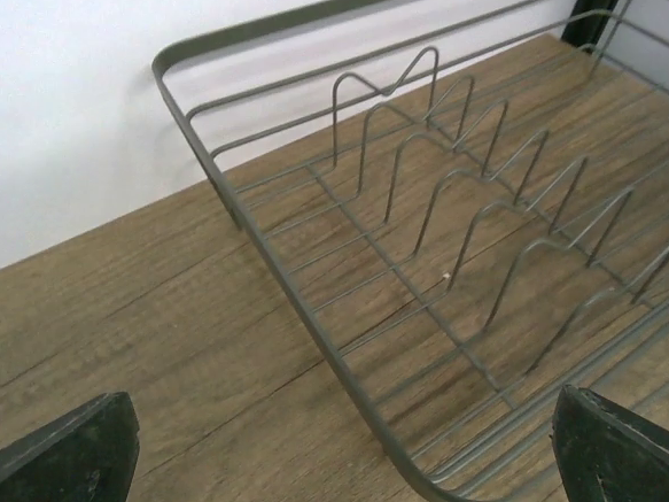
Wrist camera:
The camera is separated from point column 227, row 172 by 342 millimeters.
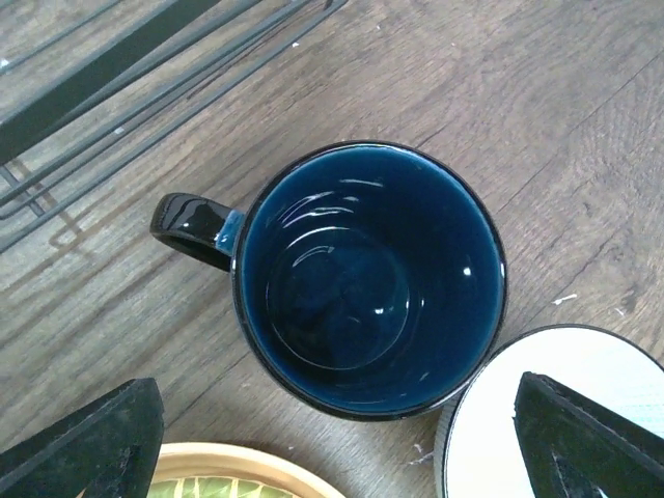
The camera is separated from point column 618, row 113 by 261 millimeters.
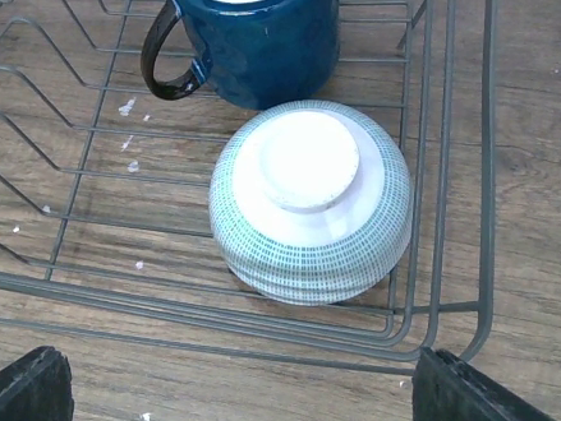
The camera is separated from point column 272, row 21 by 231 millimeters.
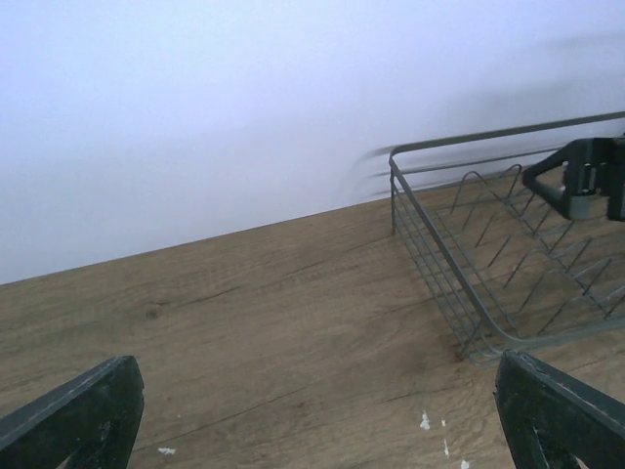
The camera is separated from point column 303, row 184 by 480 millimeters.
